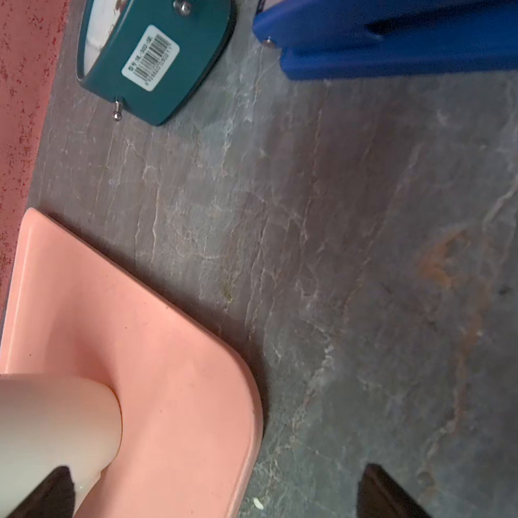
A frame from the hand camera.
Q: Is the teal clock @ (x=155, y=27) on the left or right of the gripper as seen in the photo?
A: left
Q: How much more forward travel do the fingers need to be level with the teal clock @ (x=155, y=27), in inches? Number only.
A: 6.1
